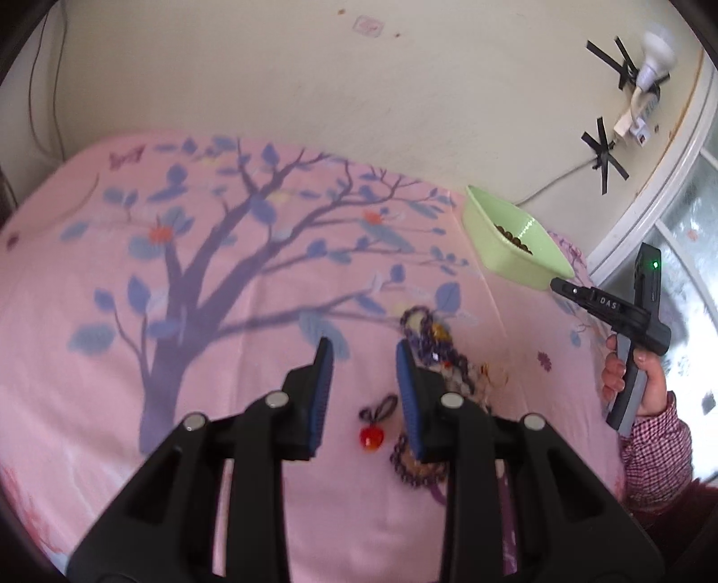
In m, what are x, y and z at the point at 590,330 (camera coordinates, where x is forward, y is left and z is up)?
(0.348, -0.389, -0.078)

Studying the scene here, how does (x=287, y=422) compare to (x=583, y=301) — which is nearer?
(x=287, y=422)

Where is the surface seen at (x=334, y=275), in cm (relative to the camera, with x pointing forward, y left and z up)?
(23.5, 2.4, 0.8)

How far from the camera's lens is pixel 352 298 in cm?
22.4

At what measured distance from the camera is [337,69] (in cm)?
28.0

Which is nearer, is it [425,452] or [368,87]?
[425,452]

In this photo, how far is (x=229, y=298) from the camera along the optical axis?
18.4 centimetres

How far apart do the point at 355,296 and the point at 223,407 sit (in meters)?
0.13

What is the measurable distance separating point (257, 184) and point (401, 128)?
220 millimetres

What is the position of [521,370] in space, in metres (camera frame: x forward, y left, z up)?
(0.237, -0.160, -0.086)

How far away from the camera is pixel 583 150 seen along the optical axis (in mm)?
362

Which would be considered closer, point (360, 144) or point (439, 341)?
point (439, 341)

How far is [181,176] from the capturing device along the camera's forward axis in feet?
0.83

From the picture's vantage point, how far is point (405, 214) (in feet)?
1.16

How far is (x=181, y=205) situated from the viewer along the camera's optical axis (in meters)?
0.23

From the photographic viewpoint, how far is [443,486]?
0.471 feet

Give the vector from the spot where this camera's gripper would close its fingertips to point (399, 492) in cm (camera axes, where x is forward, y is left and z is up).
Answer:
(0.4, -2.3, -9.4)

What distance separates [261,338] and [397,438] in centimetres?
11.1

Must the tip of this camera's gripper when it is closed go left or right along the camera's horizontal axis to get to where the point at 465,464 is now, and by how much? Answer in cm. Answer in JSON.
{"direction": "right", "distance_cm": 2.5}

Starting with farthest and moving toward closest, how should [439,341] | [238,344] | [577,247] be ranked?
[577,247], [439,341], [238,344]

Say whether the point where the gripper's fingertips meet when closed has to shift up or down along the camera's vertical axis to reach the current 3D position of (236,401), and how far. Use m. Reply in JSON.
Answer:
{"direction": "down", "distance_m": 0.035}

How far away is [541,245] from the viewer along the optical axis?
1.306 ft

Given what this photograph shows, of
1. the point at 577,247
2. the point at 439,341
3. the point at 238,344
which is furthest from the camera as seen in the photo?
the point at 577,247

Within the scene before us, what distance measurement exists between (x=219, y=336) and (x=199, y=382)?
0.04 m

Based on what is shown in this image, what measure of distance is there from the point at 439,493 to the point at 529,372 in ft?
0.53

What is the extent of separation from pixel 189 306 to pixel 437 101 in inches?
15.34

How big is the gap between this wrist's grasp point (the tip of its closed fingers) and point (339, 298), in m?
0.10
